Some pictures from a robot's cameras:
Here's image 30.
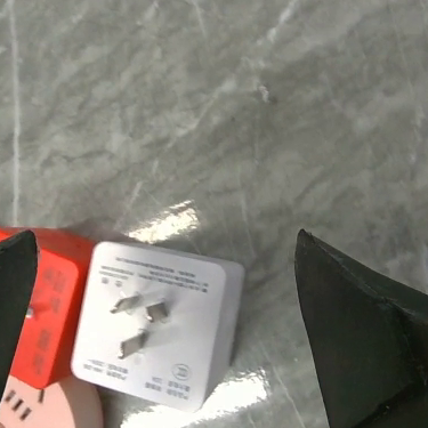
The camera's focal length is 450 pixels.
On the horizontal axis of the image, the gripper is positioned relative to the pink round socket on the right.
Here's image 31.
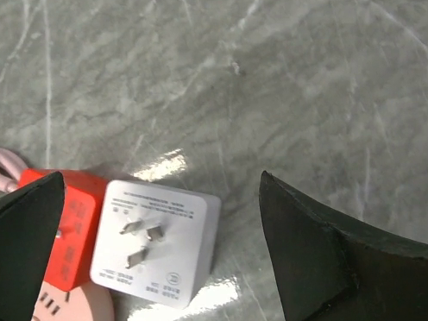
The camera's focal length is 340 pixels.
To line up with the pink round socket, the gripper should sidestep left.
